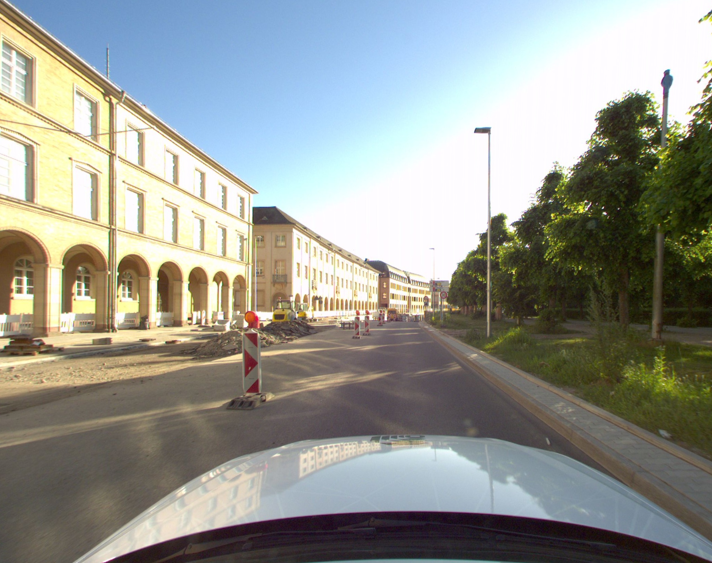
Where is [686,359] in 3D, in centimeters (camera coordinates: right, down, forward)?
(928, 213, 824)

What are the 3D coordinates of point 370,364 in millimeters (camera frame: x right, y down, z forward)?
(451, 2327, 9245)

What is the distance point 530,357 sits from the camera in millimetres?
7665

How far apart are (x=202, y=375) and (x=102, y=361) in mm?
6317

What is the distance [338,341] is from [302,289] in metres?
36.0

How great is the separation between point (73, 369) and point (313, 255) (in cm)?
4672

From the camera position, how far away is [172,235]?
26153mm

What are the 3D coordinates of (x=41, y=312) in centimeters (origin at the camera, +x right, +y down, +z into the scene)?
(-1448, 154, 1733)

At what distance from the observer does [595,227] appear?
1199cm

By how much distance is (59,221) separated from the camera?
18164 millimetres

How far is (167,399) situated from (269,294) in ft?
142

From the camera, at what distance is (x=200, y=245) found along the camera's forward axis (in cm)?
2921

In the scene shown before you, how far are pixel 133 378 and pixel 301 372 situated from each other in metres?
4.35

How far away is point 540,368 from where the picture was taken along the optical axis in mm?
6670

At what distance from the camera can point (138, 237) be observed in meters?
22.8

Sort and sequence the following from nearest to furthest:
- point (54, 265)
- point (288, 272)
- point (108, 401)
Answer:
point (108, 401) < point (54, 265) < point (288, 272)

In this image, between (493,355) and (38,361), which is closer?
(493,355)

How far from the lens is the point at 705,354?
8.61 meters

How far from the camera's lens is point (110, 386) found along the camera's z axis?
809 centimetres

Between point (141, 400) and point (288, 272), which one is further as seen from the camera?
point (288, 272)

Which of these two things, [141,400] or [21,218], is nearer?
[141,400]

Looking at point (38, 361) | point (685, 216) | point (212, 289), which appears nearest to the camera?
point (685, 216)

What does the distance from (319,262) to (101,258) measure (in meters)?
41.0
